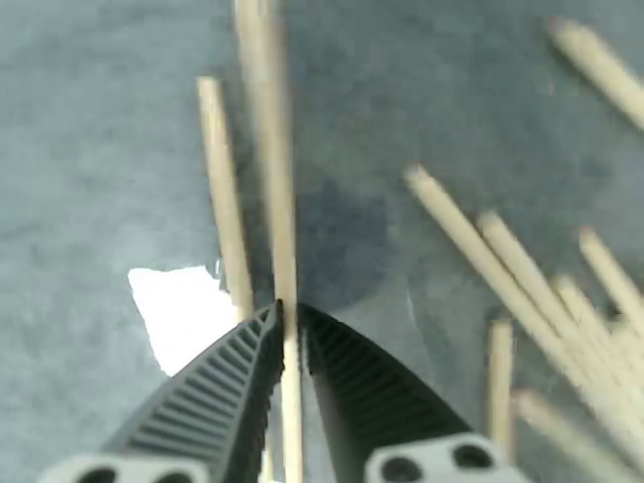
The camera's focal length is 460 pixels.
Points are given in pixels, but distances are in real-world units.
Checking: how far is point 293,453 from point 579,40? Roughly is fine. 13 cm.
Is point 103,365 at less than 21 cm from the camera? Yes.
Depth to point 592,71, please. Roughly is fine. 9 cm.
